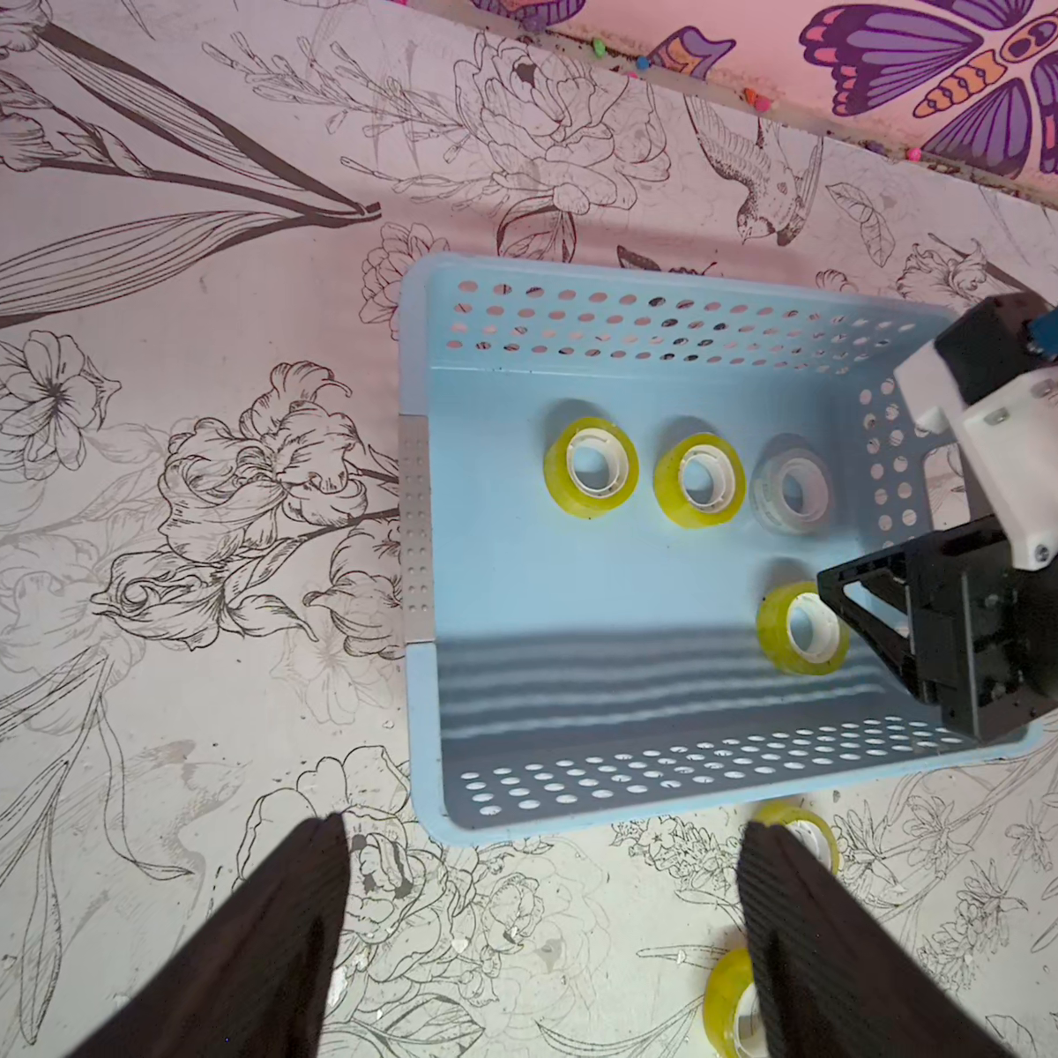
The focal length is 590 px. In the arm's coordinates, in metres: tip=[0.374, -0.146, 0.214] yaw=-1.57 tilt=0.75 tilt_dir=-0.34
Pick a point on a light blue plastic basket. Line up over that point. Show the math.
Light blue plastic basket: at (602, 703)
Spot straight below the gripper: (448, 754)
Gap right in the image ≈ 0.089 m
Gap up in the image ≈ 0.010 m
Image right, in the arm's axes = (cos(yaw), sin(yaw)) = (cos(-1.57), sin(-1.57)) = (0.001, -1.000)
Image up, in the arm's axes = (-sin(yaw), cos(yaw)) = (1.000, 0.001)
Move = gap right · image right + gap up · image up = 0.089 · (0.001, -1.000) + 0.010 · (1.000, 0.001) = (0.010, -0.089) m
Goal = tip + move = (0.374, -0.146) + (0.010, -0.089) = (0.384, -0.235) m
Length of the move = √(0.010² + (-0.089)²) = 0.090 m
Lined up before moving (within 0.02 m)? 0.090 ≥ 0.02, so no
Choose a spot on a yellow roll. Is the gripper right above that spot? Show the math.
Yellow roll: at (590, 435)
Spot straight below the gripper: (448, 754)
Gap right in the image ≈ 0.079 m
Gap up in the image ≈ 0.140 m
Image right, in the arm's axes = (cos(yaw), sin(yaw)) = (cos(-1.57), sin(-1.57)) = (0.001, -1.000)
Image up, in the arm's axes = (-sin(yaw), cos(yaw)) = (1.000, 0.001)
Move = gap right · image right + gap up · image up = 0.079 · (0.001, -1.000) + 0.140 · (1.000, 0.001) = (0.140, -0.079) m
Goal = tip + move = (0.374, -0.146) + (0.140, -0.079) = (0.514, -0.225) m
Length of the move = √(0.140² + (-0.079)²) = 0.161 m
Lined up (within 0.02 m)? 0.161 ≥ 0.02, so no
